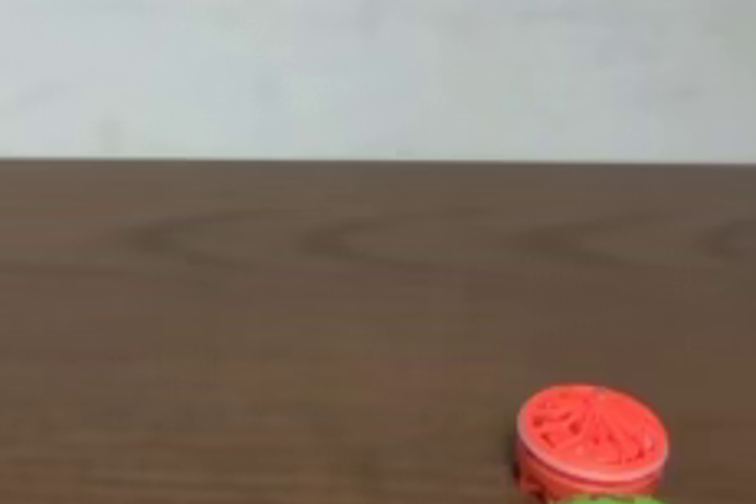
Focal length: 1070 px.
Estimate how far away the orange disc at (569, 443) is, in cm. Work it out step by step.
True size ≈ 5.3 cm
Edges: (515, 443), (669, 443)
Size in pixels = 669 - 515 = 154 px
Depth = focal length * true size / size in pixels = 1070 * 5.3 / 154 = 36.8 cm
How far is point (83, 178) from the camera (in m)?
0.59
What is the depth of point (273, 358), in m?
0.45
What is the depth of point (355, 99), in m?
0.60
